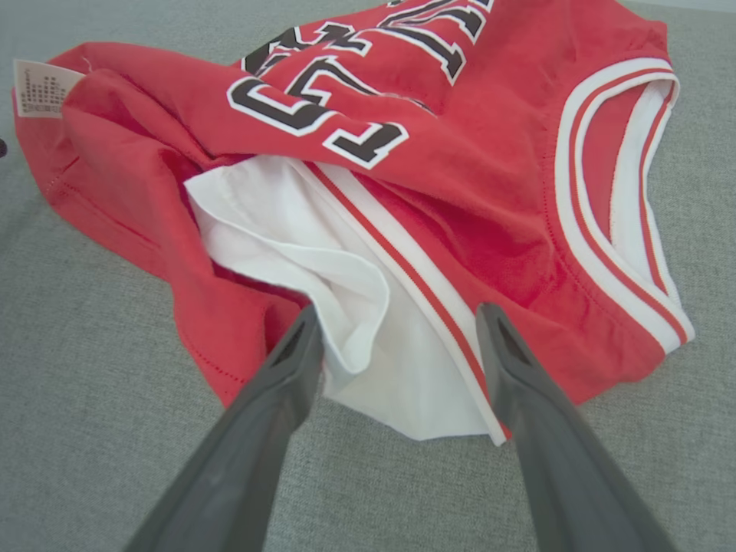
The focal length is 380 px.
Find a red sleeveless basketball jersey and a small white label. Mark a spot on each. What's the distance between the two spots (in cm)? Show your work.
Red sleeveless basketball jersey: pixel (459, 177), depth ~ 13.9 cm
Small white label: pixel (39, 89), depth ~ 16.6 cm
Gap across the image ~ 19.7 cm
Depth gap = 16.6 - 13.9 = 2.7 cm
Distance = sqrt(gap across the image**2 + depth gap**2) = sqrt(19.7**2 + 2.7**2) = 19.9 cm
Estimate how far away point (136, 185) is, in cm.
14.7
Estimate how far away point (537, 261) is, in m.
0.155
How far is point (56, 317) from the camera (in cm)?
17.9
